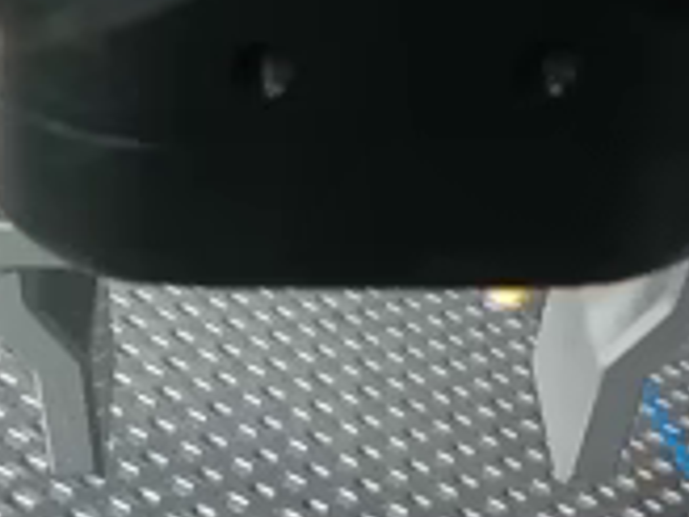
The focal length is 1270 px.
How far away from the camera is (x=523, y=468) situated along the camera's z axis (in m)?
0.515

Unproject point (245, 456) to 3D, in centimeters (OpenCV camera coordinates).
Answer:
(-3.6, 7.2, 46.2)

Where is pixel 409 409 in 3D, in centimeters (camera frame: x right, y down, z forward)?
(2.7, 6.2, 52.8)

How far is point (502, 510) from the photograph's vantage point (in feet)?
1.600

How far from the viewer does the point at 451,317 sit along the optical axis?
598 mm

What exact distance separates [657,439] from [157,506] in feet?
0.811

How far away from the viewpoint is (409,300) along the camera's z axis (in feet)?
1.965

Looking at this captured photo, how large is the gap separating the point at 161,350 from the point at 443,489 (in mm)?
123

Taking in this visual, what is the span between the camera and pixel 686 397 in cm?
61.0

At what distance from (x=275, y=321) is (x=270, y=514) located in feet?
0.403

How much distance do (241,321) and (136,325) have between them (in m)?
0.049

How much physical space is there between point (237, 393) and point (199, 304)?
5.6 centimetres

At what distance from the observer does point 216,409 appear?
0.483 meters

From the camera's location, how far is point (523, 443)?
53.0 centimetres

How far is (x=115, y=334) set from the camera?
0.500 m

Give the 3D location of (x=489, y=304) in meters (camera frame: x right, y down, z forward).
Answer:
(0.069, 0.022, 0.619)

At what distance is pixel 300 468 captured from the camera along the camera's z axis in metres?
0.466
